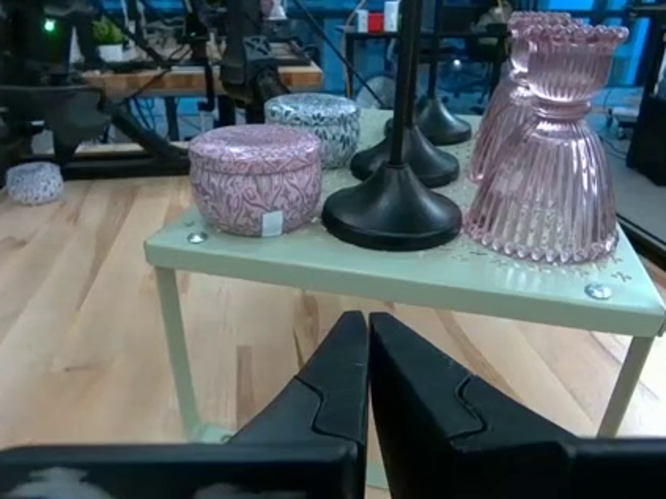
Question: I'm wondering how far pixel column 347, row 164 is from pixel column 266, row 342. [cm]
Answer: 15.2 cm

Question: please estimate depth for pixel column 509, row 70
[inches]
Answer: 8.8 in

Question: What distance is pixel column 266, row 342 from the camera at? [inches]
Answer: 15.4 in

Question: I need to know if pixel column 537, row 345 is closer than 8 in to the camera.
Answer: No

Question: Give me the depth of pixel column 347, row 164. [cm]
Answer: 32.6 cm

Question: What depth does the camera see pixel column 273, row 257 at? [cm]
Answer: 22.1 cm

